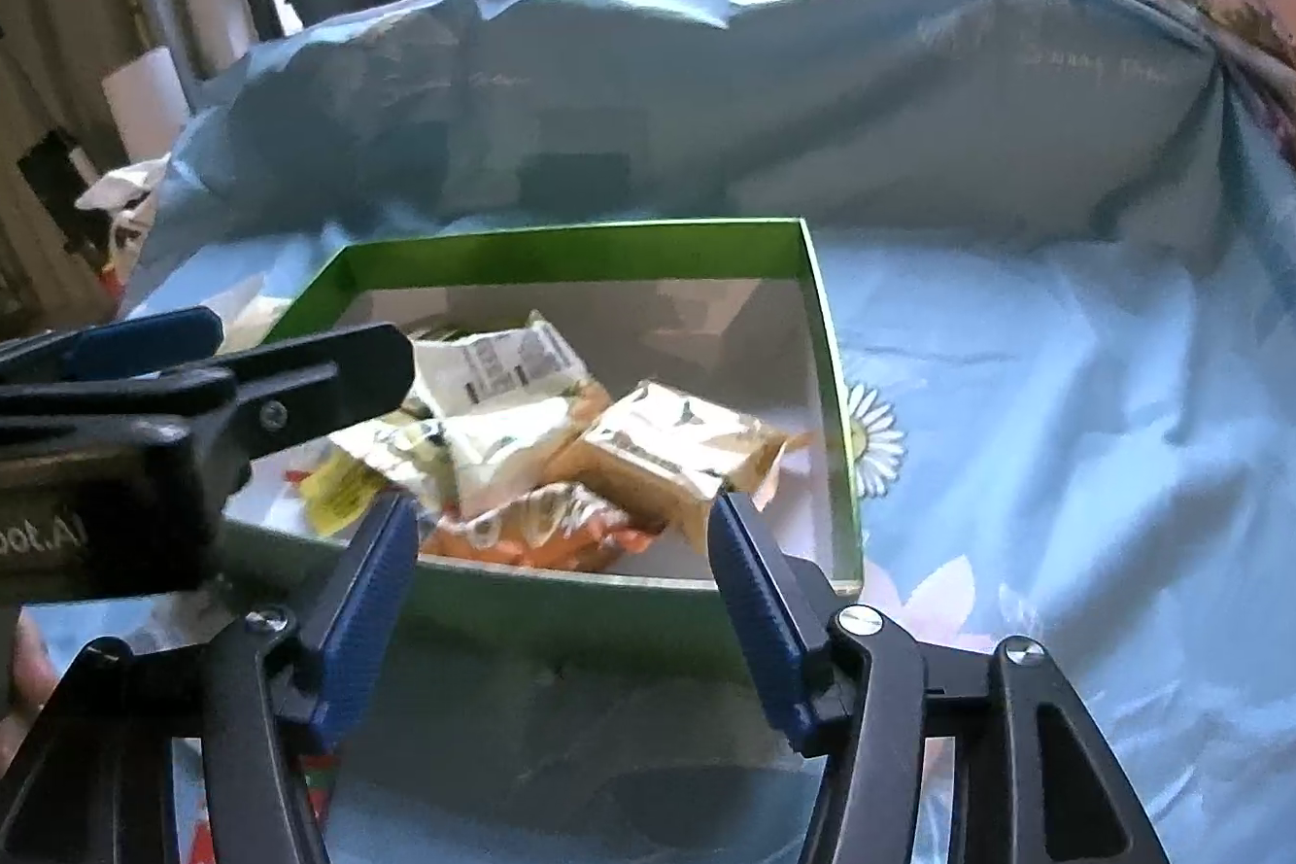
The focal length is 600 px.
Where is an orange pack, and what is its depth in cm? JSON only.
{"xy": [541, 539], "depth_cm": 18.5}
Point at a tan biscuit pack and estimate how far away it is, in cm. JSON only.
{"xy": [667, 447], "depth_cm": 22.3}
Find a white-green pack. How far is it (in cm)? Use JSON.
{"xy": [494, 363], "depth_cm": 24.0}
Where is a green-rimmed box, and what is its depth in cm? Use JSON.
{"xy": [570, 242], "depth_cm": 31.1}
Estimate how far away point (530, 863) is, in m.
0.136
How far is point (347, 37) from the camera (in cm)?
52.8
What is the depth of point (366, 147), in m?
0.536
